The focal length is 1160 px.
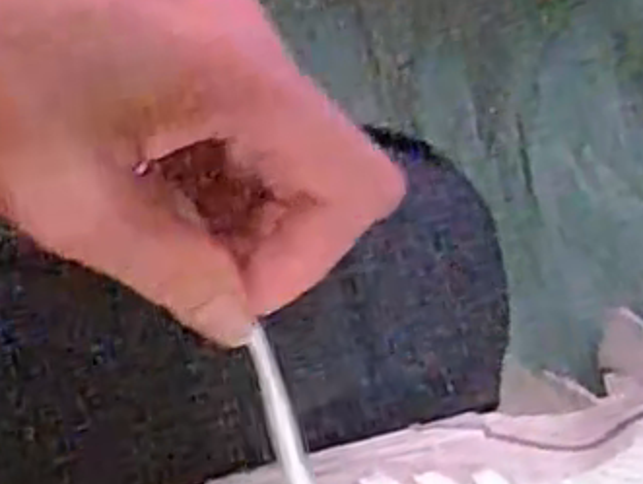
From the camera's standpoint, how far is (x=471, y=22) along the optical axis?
0.845m

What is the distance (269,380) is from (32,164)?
89 millimetres

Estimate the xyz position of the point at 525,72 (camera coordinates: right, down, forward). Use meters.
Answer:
(0.146, -0.121, 0.826)

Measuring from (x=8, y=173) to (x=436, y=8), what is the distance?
645 millimetres

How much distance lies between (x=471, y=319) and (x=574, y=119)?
45.7 cm

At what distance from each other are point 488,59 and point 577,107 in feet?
0.242

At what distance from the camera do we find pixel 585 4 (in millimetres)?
832

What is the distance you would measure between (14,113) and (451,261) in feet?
0.588

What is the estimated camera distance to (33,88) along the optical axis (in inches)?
9.35

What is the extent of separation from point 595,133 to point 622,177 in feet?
0.121

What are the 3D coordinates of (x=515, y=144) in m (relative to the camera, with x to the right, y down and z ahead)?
(0.136, -0.068, 0.811)

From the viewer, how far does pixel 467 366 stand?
0.384 metres

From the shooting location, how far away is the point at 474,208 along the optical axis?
37.9 centimetres

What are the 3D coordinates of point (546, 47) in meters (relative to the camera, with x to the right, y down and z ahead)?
(0.162, -0.140, 0.829)

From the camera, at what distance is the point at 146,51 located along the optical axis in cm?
23.9

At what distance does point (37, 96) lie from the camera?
23.8 centimetres

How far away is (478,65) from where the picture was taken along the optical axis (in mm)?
835

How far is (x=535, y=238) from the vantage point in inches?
31.19
